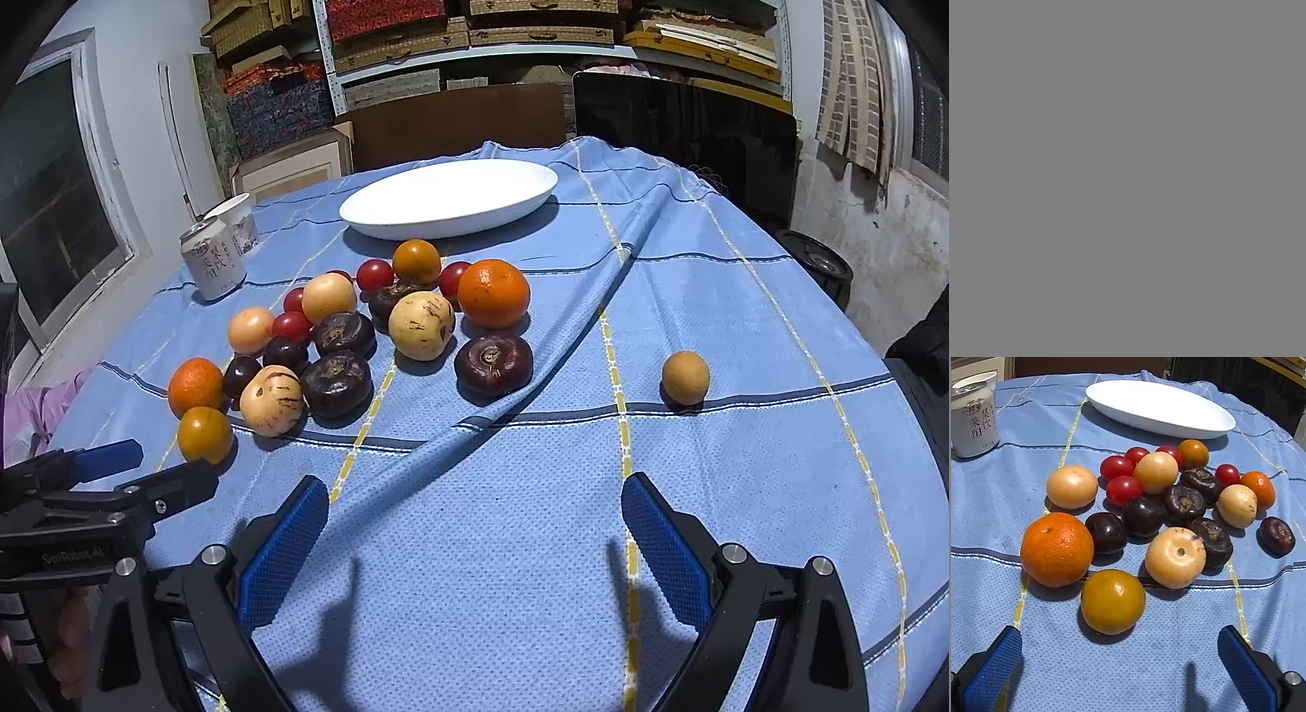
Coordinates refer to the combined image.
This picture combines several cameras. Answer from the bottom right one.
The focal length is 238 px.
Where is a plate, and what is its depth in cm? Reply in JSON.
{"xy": [1161, 410], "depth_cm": 36.2}
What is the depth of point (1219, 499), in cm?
20.5
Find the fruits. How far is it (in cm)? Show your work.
Location: (1153, 509)
Edge pixels: (1121, 513), (1163, 521)
Span in pixels = sqrt((1163 - 1121)^2 + (521 - 513)^2) = 43 px
Physical span: about 3.3 cm
Depth = focal length * physical span / span in pixels = 238 * 3.3 / 43 = 18.3 cm
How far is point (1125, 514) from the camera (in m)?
0.178
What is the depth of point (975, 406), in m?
0.186
